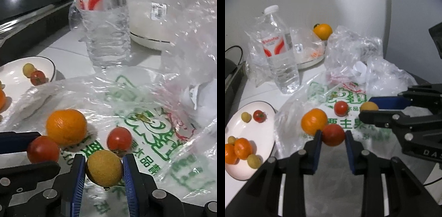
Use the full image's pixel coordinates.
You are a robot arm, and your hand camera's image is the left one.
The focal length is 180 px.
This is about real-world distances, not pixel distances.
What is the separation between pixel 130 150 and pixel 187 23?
0.504 feet

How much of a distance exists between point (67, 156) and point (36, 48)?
345 millimetres

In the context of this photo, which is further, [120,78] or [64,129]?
[120,78]

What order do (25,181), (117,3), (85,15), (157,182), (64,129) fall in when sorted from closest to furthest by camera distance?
(25,181) → (157,182) → (64,129) → (117,3) → (85,15)

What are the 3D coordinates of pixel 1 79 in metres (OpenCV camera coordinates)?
(-0.209, -0.058, 0.312)

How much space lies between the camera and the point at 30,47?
0.425 meters

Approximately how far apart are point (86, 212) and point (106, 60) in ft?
0.698

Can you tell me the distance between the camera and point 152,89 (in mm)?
193

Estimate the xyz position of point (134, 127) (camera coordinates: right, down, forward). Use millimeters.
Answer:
(31, 23, 212)

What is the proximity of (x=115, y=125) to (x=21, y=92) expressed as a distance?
17.1 cm

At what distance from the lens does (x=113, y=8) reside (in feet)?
0.714

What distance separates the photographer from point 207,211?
0.202ft

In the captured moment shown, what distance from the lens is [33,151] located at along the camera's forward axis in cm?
14.0

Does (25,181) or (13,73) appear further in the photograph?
(13,73)

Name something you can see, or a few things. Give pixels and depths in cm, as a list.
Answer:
- printed bag (136, 124): 21.5 cm

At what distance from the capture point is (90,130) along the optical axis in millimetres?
216

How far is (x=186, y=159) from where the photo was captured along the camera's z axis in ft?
0.547

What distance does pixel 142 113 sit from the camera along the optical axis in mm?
222
